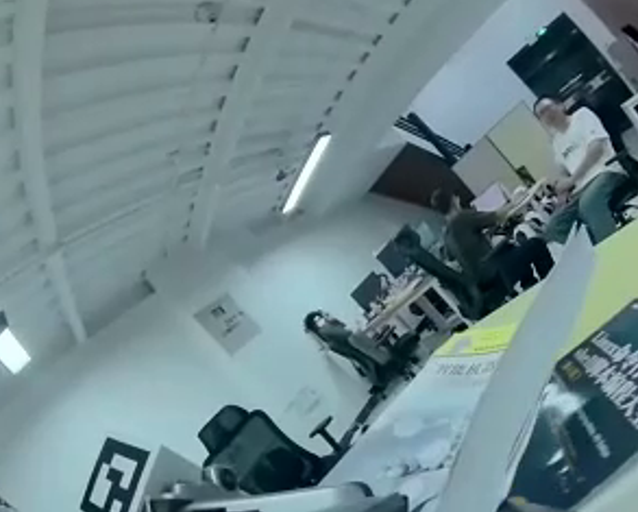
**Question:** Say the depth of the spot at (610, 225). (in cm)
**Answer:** About 138.2 centimeters.

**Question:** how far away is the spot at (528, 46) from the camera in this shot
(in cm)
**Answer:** About 637.3 centimeters.

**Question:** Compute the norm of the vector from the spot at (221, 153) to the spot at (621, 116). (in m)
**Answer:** About 7.262 meters.

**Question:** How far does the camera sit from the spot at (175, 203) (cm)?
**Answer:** About 350.3 centimeters.

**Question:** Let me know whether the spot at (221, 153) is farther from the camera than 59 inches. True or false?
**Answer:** True.

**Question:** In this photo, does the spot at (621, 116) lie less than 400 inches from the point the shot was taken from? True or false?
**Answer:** True.

